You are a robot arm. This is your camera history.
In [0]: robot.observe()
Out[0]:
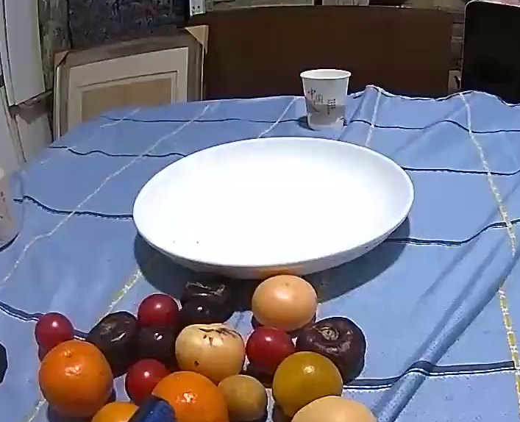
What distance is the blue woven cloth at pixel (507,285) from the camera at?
That's 31cm.
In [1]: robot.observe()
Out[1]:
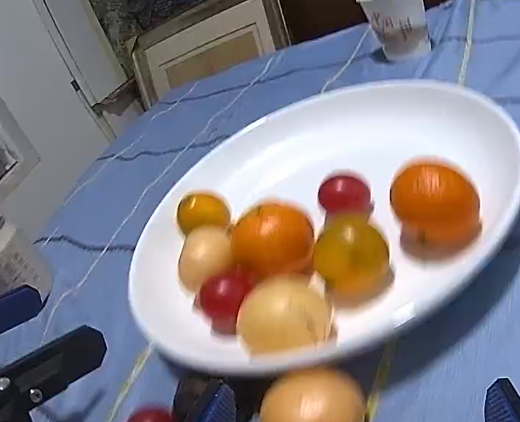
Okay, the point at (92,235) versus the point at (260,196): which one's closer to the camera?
The closer one is the point at (260,196).
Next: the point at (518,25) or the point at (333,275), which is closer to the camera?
It's the point at (333,275).
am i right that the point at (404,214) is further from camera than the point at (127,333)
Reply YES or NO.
NO
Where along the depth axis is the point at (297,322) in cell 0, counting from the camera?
I'd estimate 29cm.
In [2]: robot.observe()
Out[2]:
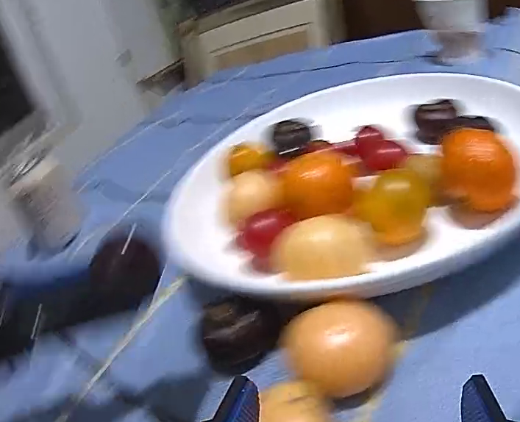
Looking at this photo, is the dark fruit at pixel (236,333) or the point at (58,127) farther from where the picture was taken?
Looks like the point at (58,127).
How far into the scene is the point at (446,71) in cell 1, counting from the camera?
41cm or so.
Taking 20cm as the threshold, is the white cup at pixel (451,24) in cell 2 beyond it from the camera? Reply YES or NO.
YES
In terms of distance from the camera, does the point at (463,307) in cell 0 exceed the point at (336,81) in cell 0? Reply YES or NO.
NO
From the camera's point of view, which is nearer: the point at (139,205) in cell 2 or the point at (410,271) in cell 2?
The point at (410,271) in cell 2, I think.
